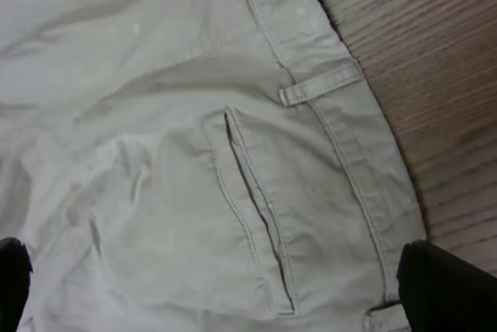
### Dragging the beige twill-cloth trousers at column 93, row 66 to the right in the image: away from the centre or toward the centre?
Toward the centre.

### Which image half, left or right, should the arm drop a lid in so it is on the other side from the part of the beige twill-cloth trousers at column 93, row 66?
Right.

